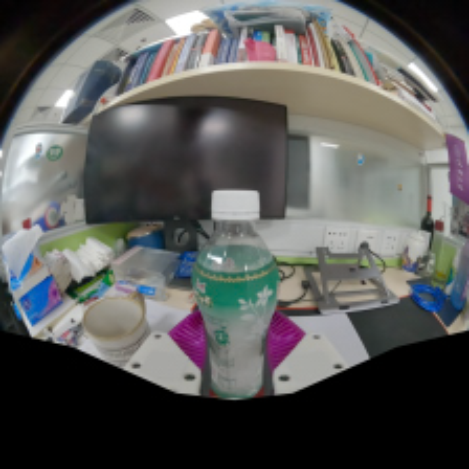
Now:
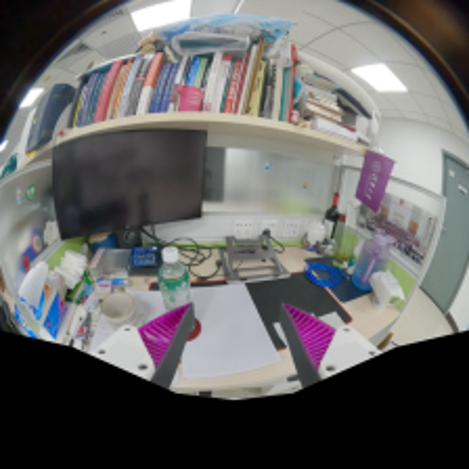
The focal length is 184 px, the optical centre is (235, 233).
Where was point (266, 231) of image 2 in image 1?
[365, 244]
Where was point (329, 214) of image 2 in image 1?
[425, 223]
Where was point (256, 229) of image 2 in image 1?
[352, 241]
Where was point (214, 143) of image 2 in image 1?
[296, 126]
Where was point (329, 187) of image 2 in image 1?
[419, 193]
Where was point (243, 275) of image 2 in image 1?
[342, 301]
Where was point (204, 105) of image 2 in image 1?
[279, 59]
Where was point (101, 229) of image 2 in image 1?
[140, 216]
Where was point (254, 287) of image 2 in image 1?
[358, 318]
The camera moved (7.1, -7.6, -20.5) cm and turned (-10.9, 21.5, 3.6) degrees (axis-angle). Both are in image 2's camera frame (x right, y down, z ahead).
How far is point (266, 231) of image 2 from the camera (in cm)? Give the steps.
In image 1: (365, 244)
Lens distortion: too large to triangulate
Depth by eye ≈ 78.8 cm
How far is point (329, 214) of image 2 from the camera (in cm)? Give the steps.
In image 1: (425, 223)
Lens distortion: too large to triangulate
Depth by eye ≈ 78.0 cm
